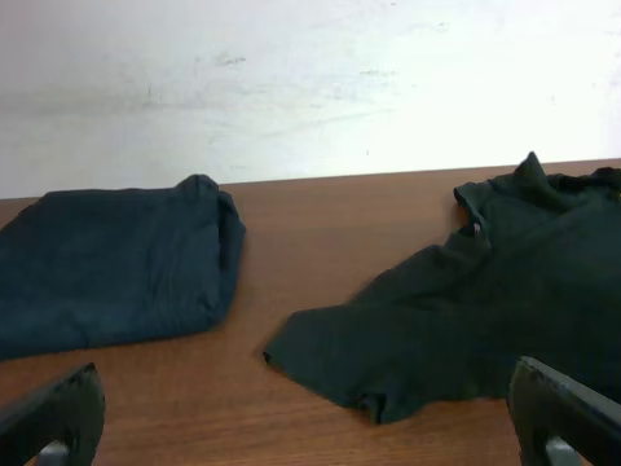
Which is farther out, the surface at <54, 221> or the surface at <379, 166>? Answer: the surface at <379, 166>
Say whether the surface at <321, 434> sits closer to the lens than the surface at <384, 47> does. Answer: yes
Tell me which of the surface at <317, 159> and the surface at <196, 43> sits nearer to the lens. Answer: the surface at <196, 43>
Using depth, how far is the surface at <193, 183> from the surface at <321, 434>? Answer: 32.2 cm
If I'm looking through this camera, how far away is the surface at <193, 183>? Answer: 48.7 cm
